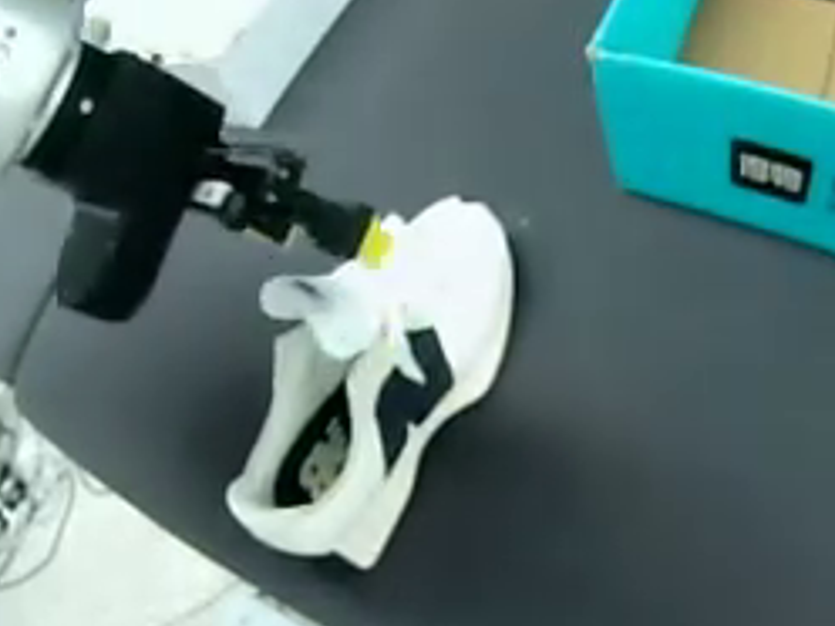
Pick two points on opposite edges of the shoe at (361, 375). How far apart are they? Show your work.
Physical size ≈ 15.1 cm
Opposite edges: (273, 360), (482, 396)
Size in pixels = √((482 − 273)² + (396 − 360)²) = 212 px
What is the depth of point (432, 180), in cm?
60.4
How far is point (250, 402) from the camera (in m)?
0.58
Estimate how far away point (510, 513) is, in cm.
49.8
